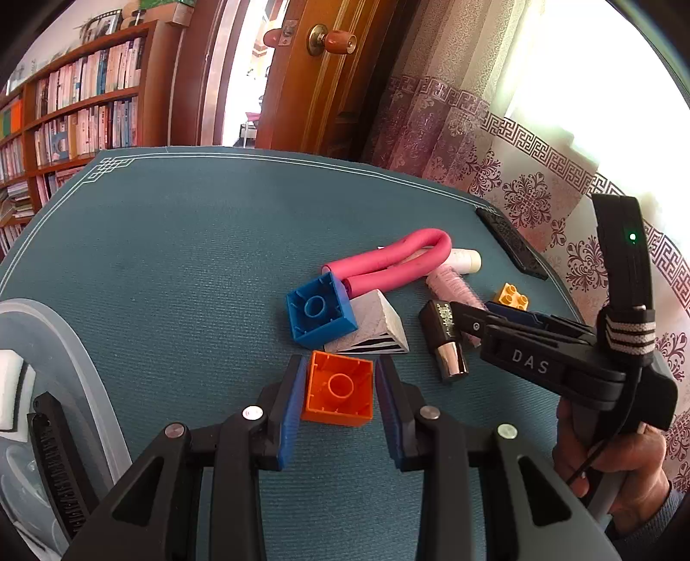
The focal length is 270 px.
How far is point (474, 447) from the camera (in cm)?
6.2
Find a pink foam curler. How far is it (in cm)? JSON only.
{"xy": [362, 273], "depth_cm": 18.4}
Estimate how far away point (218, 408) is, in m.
0.115
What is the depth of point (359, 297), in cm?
16.0
